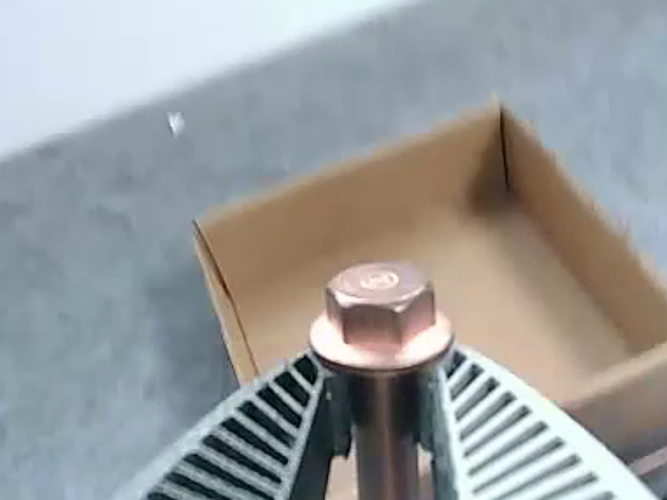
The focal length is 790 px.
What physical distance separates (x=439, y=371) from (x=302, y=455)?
0.077 feet

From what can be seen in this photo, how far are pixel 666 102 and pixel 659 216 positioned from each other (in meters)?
0.08

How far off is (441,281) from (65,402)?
17.3 centimetres

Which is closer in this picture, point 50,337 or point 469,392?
point 469,392

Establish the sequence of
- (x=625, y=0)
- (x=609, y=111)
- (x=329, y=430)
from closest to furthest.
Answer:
1. (x=329, y=430)
2. (x=609, y=111)
3. (x=625, y=0)

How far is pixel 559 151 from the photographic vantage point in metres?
0.40

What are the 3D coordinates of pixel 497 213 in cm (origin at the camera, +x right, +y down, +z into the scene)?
(8.0, -1.8, 38.1)

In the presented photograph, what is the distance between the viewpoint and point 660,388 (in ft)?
0.89

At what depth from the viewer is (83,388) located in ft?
1.19

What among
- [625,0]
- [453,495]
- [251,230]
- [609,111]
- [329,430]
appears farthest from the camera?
[625,0]

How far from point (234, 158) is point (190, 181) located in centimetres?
2.7

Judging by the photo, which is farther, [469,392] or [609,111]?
[609,111]

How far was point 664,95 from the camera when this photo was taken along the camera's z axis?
1.360 ft

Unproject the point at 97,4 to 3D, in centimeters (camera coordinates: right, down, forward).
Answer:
(-12.8, -13.4, 44.4)

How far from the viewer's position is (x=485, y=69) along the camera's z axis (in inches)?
17.96

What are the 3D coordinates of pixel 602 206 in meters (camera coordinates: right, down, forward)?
(0.130, -0.021, 0.374)

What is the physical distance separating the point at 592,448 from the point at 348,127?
36.4cm

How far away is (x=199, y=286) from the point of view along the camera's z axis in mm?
390

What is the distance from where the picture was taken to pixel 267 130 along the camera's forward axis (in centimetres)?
45.6

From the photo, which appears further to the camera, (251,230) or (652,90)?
(652,90)

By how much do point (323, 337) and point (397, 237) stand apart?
0.27 meters

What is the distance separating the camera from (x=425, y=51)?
477 mm

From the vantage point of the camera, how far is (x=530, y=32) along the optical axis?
1.541 feet
